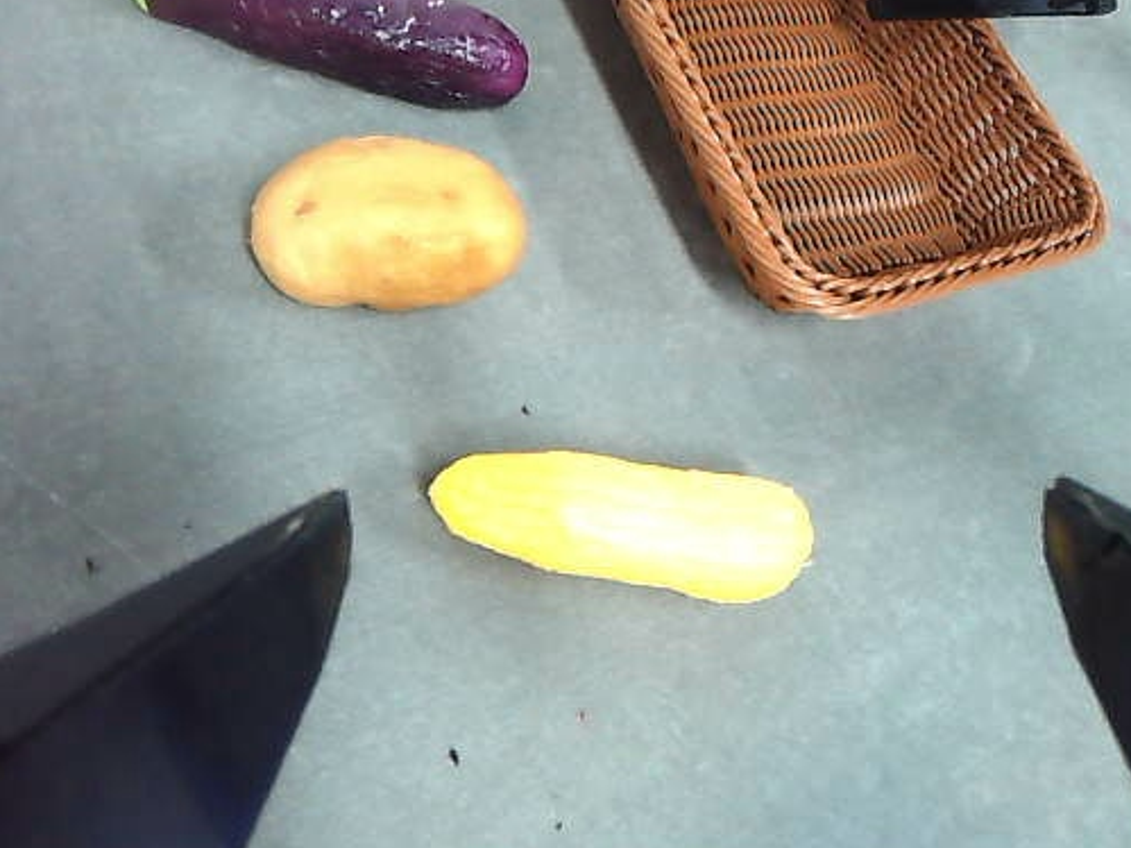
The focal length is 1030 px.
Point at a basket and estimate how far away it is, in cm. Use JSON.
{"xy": [882, 166], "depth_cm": 52.5}
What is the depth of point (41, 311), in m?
0.34
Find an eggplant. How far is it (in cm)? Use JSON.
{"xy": [409, 46], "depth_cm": 41.8}
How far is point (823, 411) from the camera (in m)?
0.44
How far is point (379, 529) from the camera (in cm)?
35.0
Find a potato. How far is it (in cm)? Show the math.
Pixel: (384, 223)
Edge pixels: (252, 223), (524, 223)
Size in the image = 524 - 252 = 272 px
True size ~ 9.2 cm
Distance from the camera = focal length * true size / size in the image = 1030 * 9.2 / 272 = 34.8 cm
